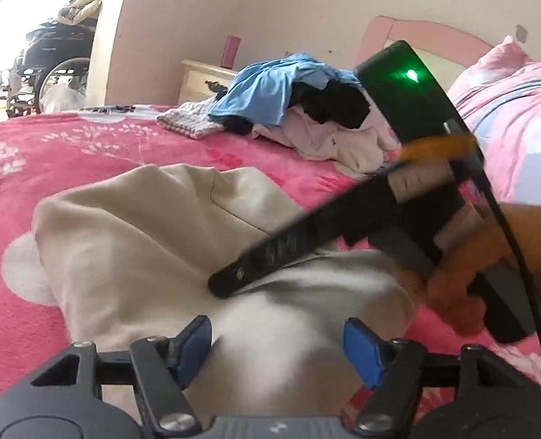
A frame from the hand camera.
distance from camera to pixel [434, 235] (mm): 163
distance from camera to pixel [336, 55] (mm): 1492
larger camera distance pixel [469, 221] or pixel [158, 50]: pixel [158, 50]
